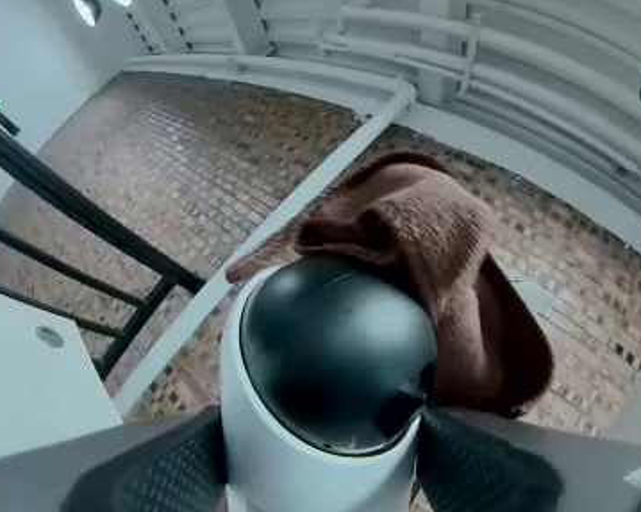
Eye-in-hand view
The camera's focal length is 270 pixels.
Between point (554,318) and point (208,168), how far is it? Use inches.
~80.5 inches
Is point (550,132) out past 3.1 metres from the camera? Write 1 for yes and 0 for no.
0
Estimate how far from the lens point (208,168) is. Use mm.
~1687 millimetres
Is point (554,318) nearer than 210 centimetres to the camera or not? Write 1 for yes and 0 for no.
1
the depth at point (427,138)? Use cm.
~142.2 centimetres
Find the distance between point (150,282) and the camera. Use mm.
~1369 millimetres
